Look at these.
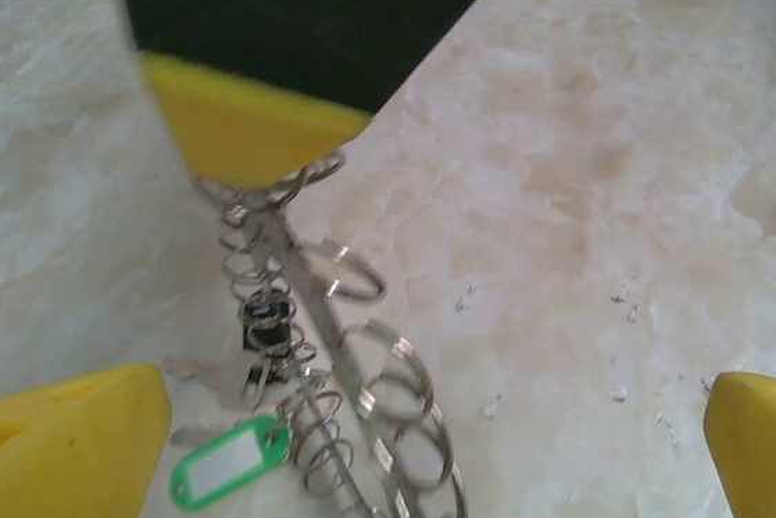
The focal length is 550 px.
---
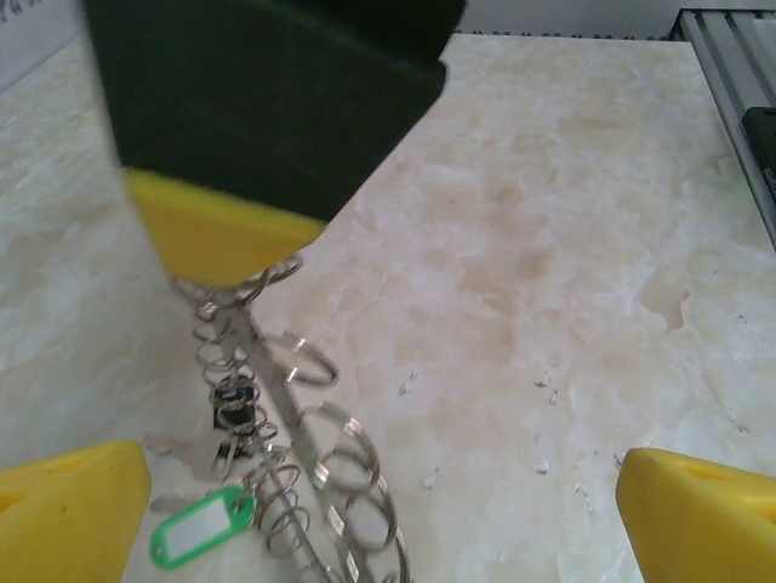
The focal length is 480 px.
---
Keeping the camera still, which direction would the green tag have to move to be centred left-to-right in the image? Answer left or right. right
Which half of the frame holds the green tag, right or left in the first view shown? left
